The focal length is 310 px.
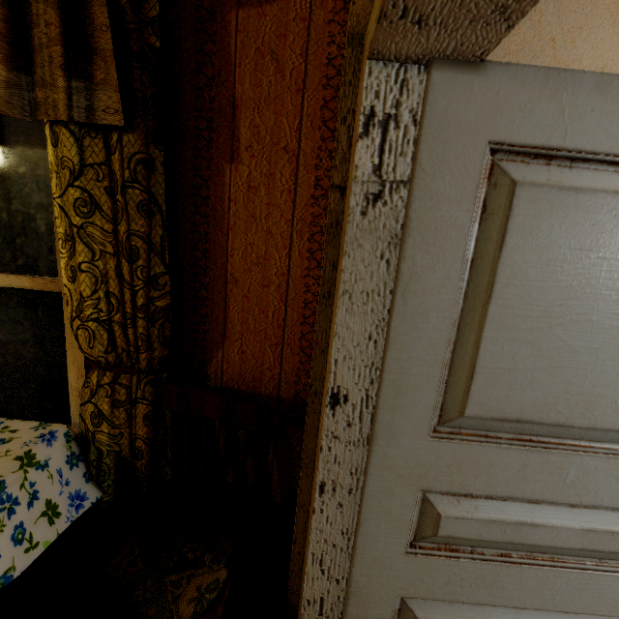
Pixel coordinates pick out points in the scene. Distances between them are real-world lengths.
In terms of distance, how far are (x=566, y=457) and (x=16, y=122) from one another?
7.38ft

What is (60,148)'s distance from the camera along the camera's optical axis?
108 centimetres

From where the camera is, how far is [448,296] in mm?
708

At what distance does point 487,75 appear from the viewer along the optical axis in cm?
61

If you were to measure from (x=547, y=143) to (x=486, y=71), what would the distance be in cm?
19

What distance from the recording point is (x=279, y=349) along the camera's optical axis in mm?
1409

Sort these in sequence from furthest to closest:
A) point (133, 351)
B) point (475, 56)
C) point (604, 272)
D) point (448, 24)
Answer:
point (133, 351)
point (604, 272)
point (475, 56)
point (448, 24)

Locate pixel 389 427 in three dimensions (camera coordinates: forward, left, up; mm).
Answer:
(781, -201, -299)

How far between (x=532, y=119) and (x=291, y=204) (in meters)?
0.84

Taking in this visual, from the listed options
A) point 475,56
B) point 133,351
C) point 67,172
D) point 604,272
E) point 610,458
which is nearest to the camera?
point 475,56

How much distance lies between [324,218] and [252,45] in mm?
678

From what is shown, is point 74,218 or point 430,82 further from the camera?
point 74,218

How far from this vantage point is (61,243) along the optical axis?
118cm

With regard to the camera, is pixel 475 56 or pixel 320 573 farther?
pixel 320 573

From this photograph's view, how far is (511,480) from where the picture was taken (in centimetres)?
81

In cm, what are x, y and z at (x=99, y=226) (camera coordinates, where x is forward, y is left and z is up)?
(116, 79, 31)

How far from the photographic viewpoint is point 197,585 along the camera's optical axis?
102 centimetres

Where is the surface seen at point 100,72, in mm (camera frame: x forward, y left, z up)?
(992, 671, 761)

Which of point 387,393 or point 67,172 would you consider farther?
point 67,172

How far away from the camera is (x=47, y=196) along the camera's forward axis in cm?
134

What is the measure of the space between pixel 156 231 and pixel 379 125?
2.90 feet

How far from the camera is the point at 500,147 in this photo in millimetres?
649

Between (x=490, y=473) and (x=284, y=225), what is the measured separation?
3.55ft
